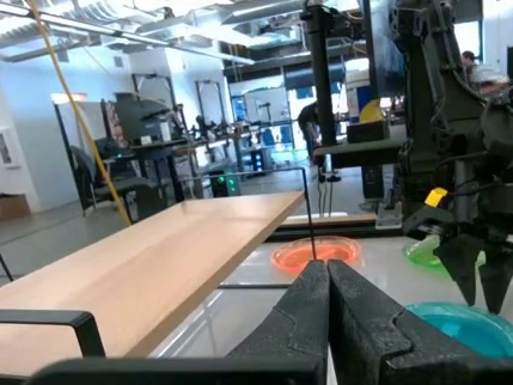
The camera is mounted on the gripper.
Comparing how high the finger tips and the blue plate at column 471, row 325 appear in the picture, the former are higher.
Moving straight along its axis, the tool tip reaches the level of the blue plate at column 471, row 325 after 244 millimetres.
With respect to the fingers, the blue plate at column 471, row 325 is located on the right.
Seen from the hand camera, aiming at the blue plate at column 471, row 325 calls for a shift down.
